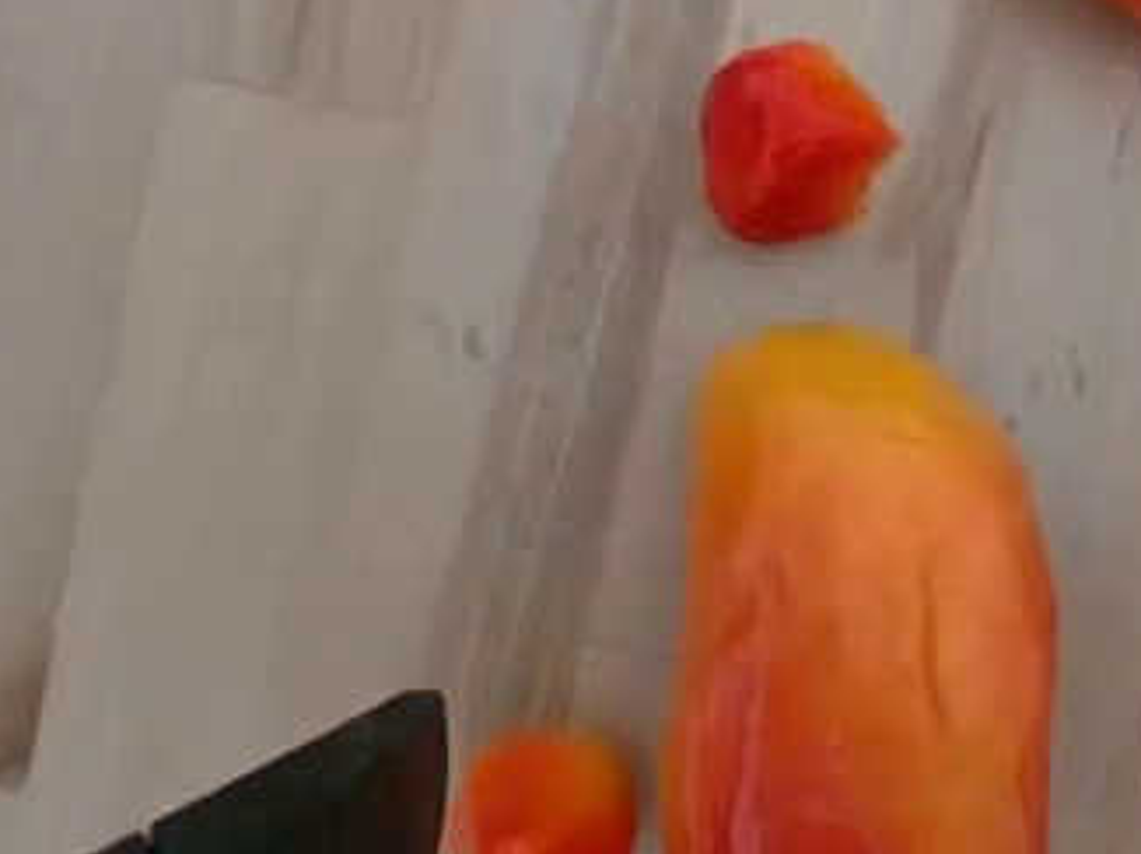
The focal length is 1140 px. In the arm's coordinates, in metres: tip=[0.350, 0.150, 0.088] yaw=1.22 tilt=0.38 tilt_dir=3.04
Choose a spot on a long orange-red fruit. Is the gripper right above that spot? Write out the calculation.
Long orange-red fruit: pixel (859, 729)
Going straight down, the gripper lands at: (803, 691)
Error right in the picture ≈ 0.007 m
Error up in the picture ≈ -0.005 m
Picture right, in the arm's axes = (cos(yaw), sin(yaw)) = (cos(1.22), sin(1.22)) = (0.344, 0.939)
Picture up, in the arm's axes = (-sin(yaw), cos(yaw)) = (-0.939, 0.344)
Move = error right × picture right + error up × picture up = 0.007 × (0.344, 0.939) + (-0.005) × (-0.939, 0.344) = (0.007, 0.005) m
New position = tip + move = (0.350, 0.150) + (0.007, 0.005) = (0.357, 0.155) m
Distance to move = √(0.007² + 0.005²) = 0.009 m
Lined up (within 0.02 m)? 0.009 < 0.02, so yes
